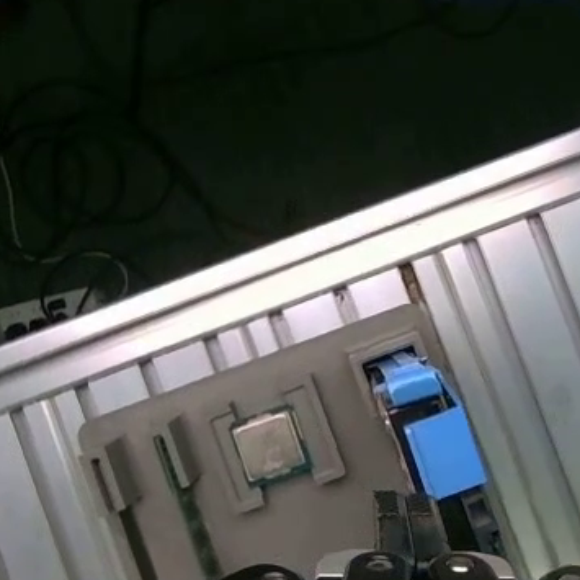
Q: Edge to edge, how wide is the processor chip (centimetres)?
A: about 3.3 cm
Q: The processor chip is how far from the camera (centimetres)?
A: about 34.7 cm
